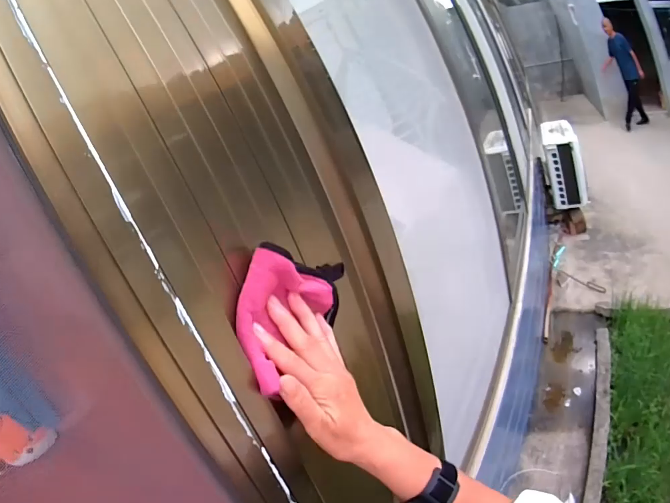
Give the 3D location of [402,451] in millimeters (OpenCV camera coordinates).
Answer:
(70, 173, 337)

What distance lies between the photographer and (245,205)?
1.164 feet

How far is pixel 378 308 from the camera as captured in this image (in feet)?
1.644

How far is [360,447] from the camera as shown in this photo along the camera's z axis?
323 mm

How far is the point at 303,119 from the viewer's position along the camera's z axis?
423mm

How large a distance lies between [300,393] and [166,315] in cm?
12.9

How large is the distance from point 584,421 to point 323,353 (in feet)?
6.380

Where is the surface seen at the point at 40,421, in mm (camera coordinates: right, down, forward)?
(-614, 358, 652)

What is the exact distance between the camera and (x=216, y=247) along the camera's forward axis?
1.065 ft

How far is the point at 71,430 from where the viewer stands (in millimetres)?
924

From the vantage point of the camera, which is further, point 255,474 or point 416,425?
point 416,425

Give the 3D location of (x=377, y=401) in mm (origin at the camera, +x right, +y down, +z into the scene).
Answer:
(64, 196, 528)

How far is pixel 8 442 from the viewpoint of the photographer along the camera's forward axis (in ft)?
2.664

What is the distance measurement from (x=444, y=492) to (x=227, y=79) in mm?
427

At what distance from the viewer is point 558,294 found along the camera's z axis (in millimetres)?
2412

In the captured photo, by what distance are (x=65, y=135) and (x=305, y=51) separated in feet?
0.972

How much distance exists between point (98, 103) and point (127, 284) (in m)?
0.138

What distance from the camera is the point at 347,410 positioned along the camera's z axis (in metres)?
0.330

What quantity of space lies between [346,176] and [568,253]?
306.9 centimetres
